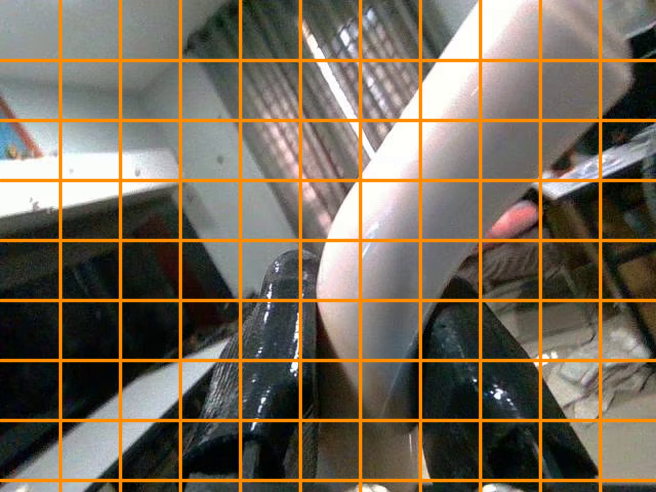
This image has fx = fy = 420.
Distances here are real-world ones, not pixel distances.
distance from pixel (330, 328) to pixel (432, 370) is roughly 0.7 inches
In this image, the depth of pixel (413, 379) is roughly 2.7 inches.
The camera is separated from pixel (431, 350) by 2.5 inches.
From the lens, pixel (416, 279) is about 2.5 inches away.
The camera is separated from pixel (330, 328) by 2.7 inches.
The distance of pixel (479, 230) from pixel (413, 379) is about 1.0 inches.
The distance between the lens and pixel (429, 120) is 2.5 inches.
